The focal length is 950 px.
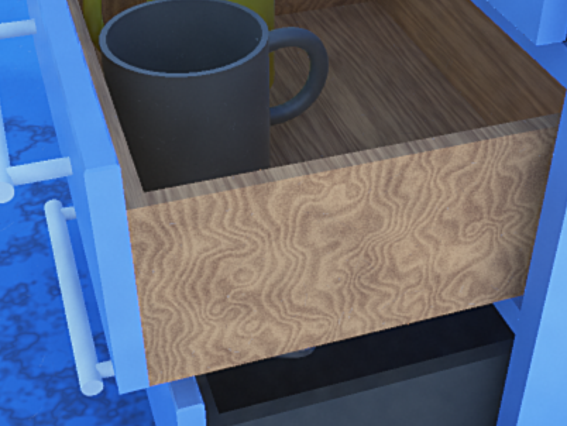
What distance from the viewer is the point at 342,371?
55.4cm

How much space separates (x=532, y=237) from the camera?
0.402 metres

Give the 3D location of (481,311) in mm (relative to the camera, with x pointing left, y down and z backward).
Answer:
(-124, 61, -593)

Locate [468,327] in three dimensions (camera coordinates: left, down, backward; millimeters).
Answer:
(-114, 71, -582)

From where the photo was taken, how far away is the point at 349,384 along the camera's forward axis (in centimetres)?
43.2

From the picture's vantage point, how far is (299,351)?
0.558 m

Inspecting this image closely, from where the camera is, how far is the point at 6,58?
34.62 inches

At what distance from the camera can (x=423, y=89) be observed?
556 millimetres

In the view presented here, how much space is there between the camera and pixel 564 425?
455mm

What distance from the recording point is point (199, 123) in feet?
1.425

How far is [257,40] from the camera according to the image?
0.468m
